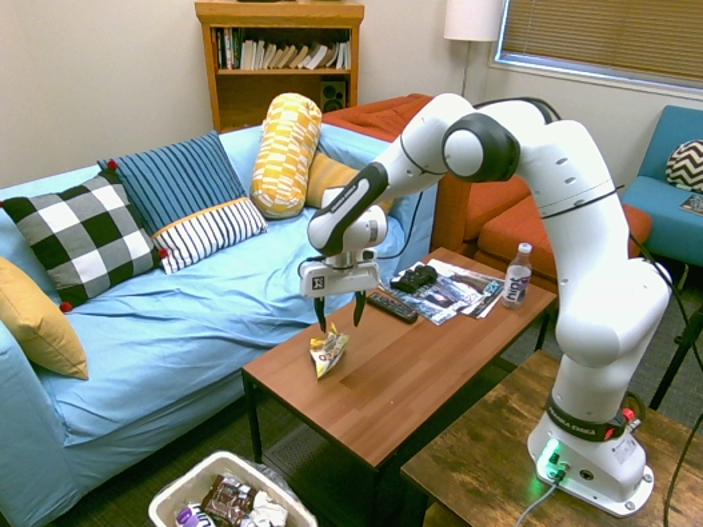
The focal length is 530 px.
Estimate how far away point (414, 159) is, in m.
0.926
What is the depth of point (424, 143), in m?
0.895
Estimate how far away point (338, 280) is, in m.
1.258
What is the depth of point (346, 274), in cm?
126.4
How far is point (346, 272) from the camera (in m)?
1.263
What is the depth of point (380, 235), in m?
1.138
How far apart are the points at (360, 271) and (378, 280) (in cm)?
5.4
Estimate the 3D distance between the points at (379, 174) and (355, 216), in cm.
10.0
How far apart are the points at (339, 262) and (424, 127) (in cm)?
41.4
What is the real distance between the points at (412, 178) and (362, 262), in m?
0.346
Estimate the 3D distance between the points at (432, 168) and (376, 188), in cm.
10.6
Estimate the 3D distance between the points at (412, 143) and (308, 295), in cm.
46.1
